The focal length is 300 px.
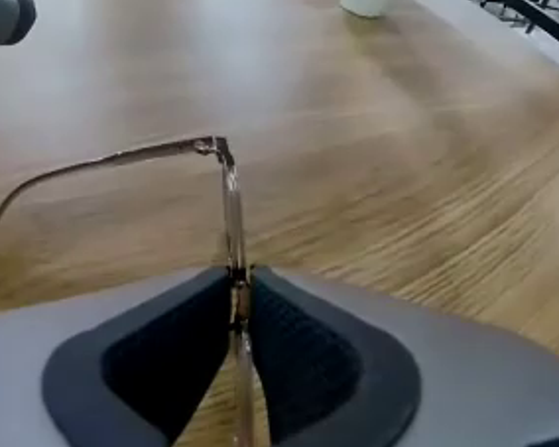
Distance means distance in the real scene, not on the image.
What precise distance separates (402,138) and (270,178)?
0.358 ft

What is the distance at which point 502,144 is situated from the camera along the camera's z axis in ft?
0.745

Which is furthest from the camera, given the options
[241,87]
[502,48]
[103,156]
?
[502,48]

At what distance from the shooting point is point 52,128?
0.170m

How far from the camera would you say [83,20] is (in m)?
0.236

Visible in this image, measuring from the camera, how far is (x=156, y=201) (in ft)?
0.532

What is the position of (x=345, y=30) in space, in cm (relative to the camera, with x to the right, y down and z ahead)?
(8.1, -20.9, 28.3)

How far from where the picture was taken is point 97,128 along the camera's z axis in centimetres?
17.7

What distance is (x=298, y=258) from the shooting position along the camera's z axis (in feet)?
0.528

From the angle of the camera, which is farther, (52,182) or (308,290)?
(52,182)

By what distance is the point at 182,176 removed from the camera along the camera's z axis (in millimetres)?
172

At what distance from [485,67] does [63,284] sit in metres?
0.440

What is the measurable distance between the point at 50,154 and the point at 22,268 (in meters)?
0.079

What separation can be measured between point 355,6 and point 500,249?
0.310 meters

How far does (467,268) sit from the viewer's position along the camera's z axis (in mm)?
172

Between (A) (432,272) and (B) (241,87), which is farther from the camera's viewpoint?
(B) (241,87)

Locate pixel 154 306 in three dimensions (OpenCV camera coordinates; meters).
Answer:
(-0.035, 0.026, 0.086)

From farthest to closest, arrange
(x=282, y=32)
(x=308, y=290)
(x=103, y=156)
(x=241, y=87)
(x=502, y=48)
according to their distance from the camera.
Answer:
(x=502, y=48) > (x=282, y=32) > (x=241, y=87) > (x=103, y=156) > (x=308, y=290)

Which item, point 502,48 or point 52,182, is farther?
point 502,48

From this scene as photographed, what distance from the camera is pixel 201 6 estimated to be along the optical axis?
275mm

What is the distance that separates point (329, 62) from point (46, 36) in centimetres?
30.7

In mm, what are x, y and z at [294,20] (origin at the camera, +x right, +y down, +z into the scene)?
(22, -223, 281)

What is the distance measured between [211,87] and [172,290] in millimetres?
171
